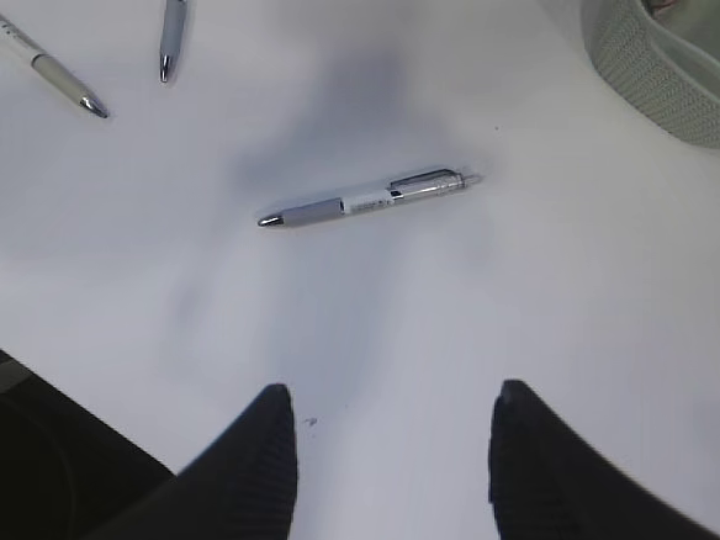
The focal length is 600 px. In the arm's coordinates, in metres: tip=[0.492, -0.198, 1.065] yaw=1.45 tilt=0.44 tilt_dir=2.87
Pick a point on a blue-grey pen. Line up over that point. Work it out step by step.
Blue-grey pen: at (168, 54)
Spot straight below the gripper: (352, 315)
Offset right in the image ≈ -0.118 m
Offset up in the image ≈ 0.169 m
Image right, in the arm's axes = (cos(yaw), sin(yaw)) = (cos(1.45), sin(1.45)) = (0.121, 0.993)
Image up, in the arm's axes = (-sin(yaw), cos(yaw)) = (-0.993, 0.121)
Move = offset right · image right + offset up · image up = -0.118 · (0.121, 0.993) + 0.169 · (-0.993, 0.121) = (-0.182, -0.097) m
Target = tip + move = (0.492, -0.198) + (-0.182, -0.097) = (0.310, -0.295) m
Distance to move = √((-0.182)² + (-0.097)²) = 0.206 m
Lined up to begin with (within 0.02 m)? 0.206 ≥ 0.02, so no
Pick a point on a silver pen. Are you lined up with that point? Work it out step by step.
Silver pen: at (437, 184)
Spot straight below the gripper: (352, 315)
Offset right in the image ≈ 0.056 m
Offset up in the image ≈ 0.086 m
Image right, in the arm's axes = (cos(yaw), sin(yaw)) = (cos(1.45), sin(1.45)) = (0.121, 0.993)
Image up, in the arm's axes = (-sin(yaw), cos(yaw)) = (-0.993, 0.121)
Move = offset right · image right + offset up · image up = 0.056 · (0.121, 0.993) + 0.086 · (-0.993, 0.121) = (-0.079, 0.066) m
Target = tip + move = (0.492, -0.198) + (-0.079, 0.066) = (0.413, -0.132) m
Distance to move = √((-0.079)² + 0.066²) = 0.103 m
Lined up (within 0.02 m)? 0.103 ≥ 0.02, so no
